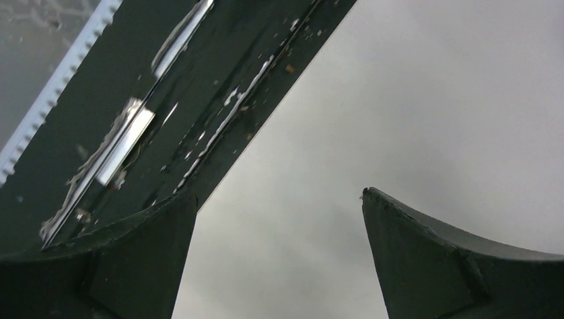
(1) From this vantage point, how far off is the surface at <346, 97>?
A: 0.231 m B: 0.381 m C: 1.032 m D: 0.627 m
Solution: A
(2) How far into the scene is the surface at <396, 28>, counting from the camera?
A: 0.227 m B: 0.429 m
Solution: A
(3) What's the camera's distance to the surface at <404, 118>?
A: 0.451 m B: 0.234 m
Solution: B
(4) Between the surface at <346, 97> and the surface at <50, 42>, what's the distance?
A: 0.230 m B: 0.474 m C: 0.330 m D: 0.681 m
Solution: A
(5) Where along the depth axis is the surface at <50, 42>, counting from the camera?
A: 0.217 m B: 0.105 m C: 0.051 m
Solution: A
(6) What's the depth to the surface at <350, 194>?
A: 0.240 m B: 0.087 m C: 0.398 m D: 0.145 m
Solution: A
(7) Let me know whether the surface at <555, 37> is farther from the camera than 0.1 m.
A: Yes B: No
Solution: A
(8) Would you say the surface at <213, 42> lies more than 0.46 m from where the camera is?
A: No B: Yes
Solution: A
